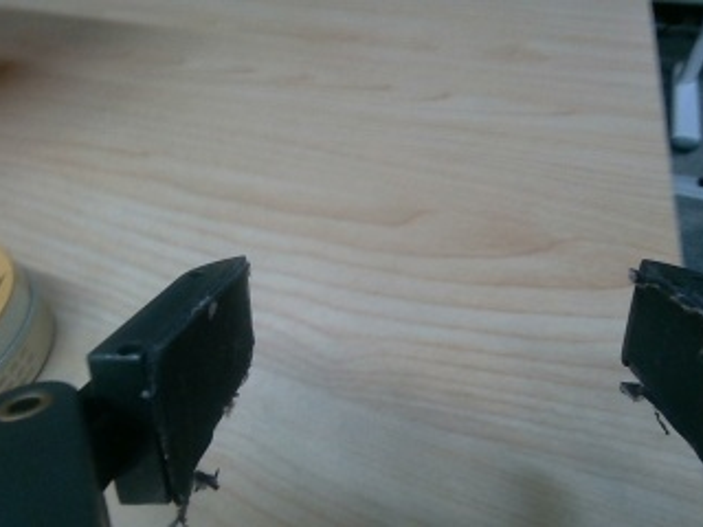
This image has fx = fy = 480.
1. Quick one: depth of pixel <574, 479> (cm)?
Estimated at 11.4 centimeters.
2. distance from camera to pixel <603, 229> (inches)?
It's 6.8 inches away.
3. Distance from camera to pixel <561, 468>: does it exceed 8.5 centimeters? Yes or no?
yes
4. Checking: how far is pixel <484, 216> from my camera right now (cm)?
18.3 centimeters or so.
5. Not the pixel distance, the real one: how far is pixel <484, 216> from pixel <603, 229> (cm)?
4.5 centimeters or so.
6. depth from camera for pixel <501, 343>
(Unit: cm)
Around 14.2 centimeters.
